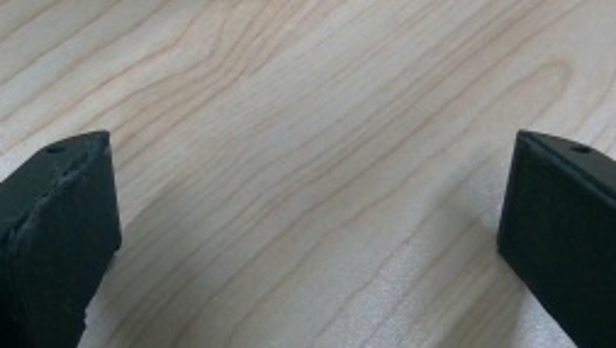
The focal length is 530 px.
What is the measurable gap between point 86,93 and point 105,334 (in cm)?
5.4

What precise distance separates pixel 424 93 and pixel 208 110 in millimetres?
49

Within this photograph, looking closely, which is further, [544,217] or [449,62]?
[449,62]

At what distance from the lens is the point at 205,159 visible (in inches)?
4.37

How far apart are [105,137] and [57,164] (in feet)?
0.042

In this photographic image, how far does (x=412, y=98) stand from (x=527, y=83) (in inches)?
1.08

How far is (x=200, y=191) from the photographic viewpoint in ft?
0.354

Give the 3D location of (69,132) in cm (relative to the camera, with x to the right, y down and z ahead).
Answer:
(-5.2, -0.9, 11.1)

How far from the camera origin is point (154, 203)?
10.6 centimetres

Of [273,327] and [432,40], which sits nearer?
[273,327]

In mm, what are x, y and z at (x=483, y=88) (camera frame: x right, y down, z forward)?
(40, -19, 123)

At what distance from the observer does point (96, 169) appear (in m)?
0.083

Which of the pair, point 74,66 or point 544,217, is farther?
point 74,66

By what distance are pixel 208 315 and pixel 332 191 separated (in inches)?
1.38

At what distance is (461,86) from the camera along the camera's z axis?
0.123m

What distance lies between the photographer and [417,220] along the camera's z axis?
108 mm

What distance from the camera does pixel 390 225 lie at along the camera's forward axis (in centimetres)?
10.7

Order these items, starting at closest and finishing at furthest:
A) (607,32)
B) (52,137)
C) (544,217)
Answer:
(544,217) → (52,137) → (607,32)

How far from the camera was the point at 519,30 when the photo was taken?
0.132m

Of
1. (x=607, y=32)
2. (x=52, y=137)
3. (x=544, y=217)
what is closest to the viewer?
(x=544, y=217)

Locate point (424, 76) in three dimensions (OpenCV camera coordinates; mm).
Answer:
(27, -22, 124)

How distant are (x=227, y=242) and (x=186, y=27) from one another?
55 millimetres

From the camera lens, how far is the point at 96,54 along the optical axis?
120mm
